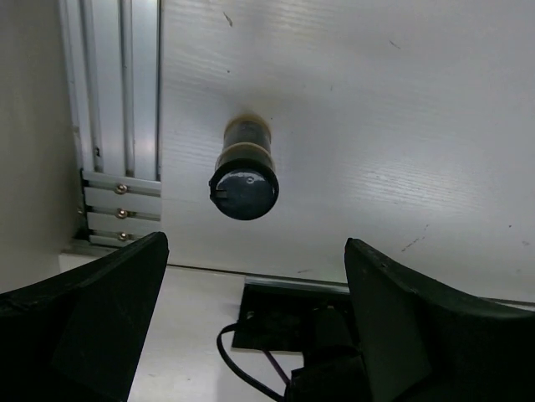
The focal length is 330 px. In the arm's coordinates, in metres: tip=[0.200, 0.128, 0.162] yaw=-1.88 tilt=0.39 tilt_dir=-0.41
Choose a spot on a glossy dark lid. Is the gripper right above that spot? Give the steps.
Glossy dark lid: at (242, 180)
Spot straight below the gripper: (254, 193)
Gap right in the picture: about -0.006 m
Gap up in the picture: about 0.009 m
Picture right, in the arm's axes = (cos(yaw), sin(yaw)) = (cos(-1.88), sin(-1.88)) = (-0.304, -0.953)
Picture up, in the arm's axes = (-sin(yaw), cos(yaw)) = (0.953, -0.304)
Move = gap right * picture right + gap up * picture up = -0.006 * (-0.304, -0.953) + 0.009 * (0.953, -0.304) = (0.010, 0.003) m
Goal = tip + move = (0.200, 0.128) + (0.010, 0.003) = (0.210, 0.131) m
Length of the move = sqrt(0.010^2 + 0.003^2) = 0.010 m
Lined up (within 0.02 m)? 0.010 < 0.02, so yes
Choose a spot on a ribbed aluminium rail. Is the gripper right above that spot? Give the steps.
Ribbed aluminium rail: at (117, 100)
Spot straight below the gripper: (254, 193)
Gap right in the picture: about -0.117 m
Gap up in the picture: about 0.031 m
Picture right, in the arm's axes = (cos(yaw), sin(yaw)) = (cos(-1.88), sin(-1.88)) = (-0.304, -0.953)
Picture up, in the arm's axes = (-sin(yaw), cos(yaw)) = (0.953, -0.304)
Move = gap right * picture right + gap up * picture up = -0.117 * (-0.304, -0.953) + 0.031 * (0.953, -0.304) = (0.065, 0.102) m
Goal = tip + move = (0.200, 0.128) + (0.065, 0.102) = (0.265, 0.230) m
Length of the move = sqrt(0.065^2 + 0.102^2) = 0.121 m
Lined up (within 0.02 m)? 0.121 >= 0.02, so no
